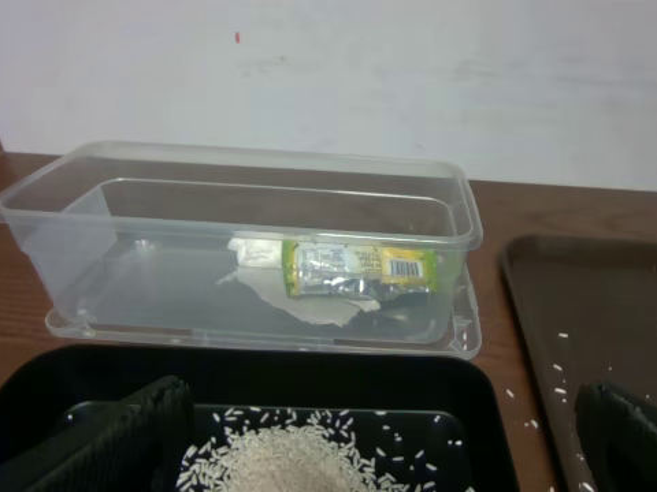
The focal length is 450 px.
Prompt: Lateral shift needed to align the end effector with the black tray at (78,376)? A rough figure will do.
Response: left: 18 centimetres

Prompt: How far does the hand need to go straight ahead to be even with the black tray at (78,376)? A rough figure will do.
Response: ~13 centimetres

